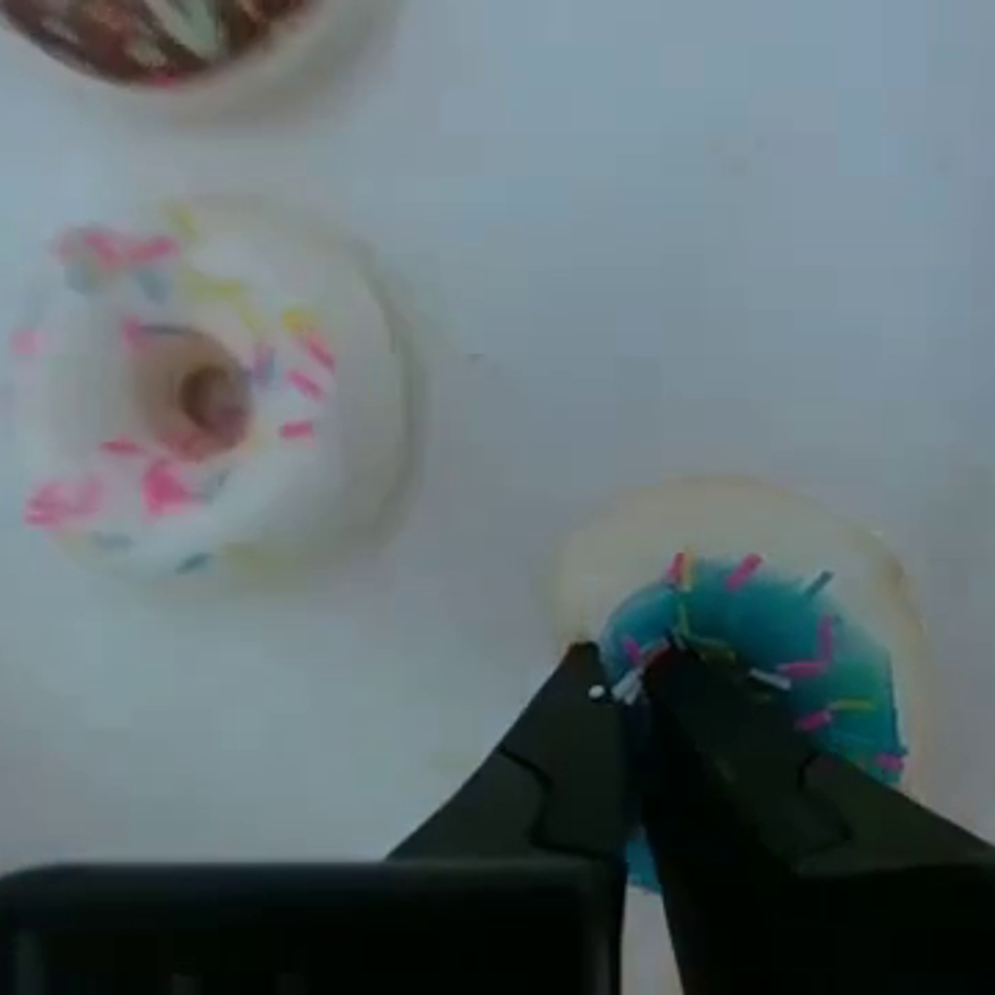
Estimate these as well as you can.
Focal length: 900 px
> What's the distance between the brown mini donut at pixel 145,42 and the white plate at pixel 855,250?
approx. 8.7cm
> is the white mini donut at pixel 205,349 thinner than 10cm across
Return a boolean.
true
